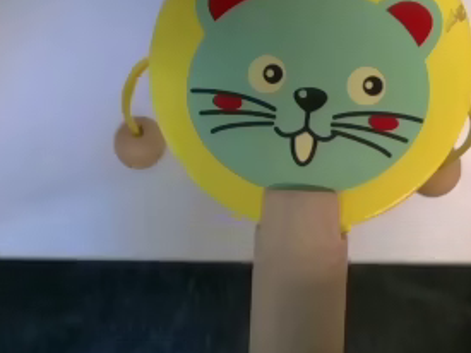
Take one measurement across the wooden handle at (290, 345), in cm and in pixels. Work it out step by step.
Physical size ~ 1.4 cm
Edges: (251, 344), (343, 348)
Size in pixels = sqrt((343 - 251)**2 + (348 - 344)**2) = 92 px
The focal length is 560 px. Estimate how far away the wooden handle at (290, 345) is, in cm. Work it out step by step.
Depth = focal length * physical size / size in pixels = 560 * 1.4 / 92 = 8.5 cm
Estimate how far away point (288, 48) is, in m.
0.08
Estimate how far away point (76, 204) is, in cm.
16.5
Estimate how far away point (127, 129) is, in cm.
17.0
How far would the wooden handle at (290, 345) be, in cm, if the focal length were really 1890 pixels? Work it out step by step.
Depth = focal length * physical size / size in pixels = 1890 * 1.4 / 92 = 28.8 cm
